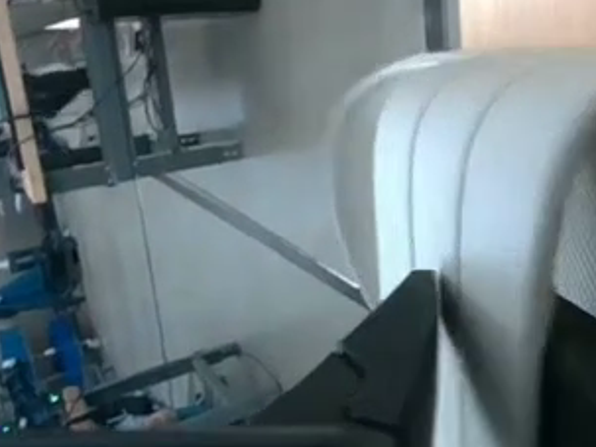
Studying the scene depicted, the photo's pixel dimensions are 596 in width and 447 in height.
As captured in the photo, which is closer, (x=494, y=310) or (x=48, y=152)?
(x=494, y=310)

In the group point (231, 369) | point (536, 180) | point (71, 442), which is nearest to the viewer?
point (71, 442)

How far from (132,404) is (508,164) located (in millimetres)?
3207

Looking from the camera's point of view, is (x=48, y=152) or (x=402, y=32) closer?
(x=402, y=32)

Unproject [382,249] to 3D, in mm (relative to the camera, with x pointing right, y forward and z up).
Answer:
(19, 139, -6)

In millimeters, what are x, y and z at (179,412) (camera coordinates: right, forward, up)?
(-515, 3078, -853)

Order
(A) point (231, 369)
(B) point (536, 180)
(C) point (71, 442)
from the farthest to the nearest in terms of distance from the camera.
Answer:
(A) point (231, 369) → (B) point (536, 180) → (C) point (71, 442)

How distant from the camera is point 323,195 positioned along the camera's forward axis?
7.048ft

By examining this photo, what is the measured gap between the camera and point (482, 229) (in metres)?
0.093

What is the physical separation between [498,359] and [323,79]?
1.957 metres

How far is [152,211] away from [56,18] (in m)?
1.703

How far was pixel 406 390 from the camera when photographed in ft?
0.214

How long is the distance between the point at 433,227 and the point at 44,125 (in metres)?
2.677

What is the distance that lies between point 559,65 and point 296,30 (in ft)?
6.822

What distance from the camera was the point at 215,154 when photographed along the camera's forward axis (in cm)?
269.7

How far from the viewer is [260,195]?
8.589 ft

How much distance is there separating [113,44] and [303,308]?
46.37 inches

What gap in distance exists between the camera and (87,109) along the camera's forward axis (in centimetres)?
271.5

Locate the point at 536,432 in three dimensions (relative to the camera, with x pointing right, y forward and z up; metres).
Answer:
(0.032, 0.082, -0.028)

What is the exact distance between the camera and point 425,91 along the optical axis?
0.405 ft

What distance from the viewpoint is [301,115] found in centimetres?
217.3

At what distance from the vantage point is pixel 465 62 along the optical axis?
0.414 ft

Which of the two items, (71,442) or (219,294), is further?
(219,294)
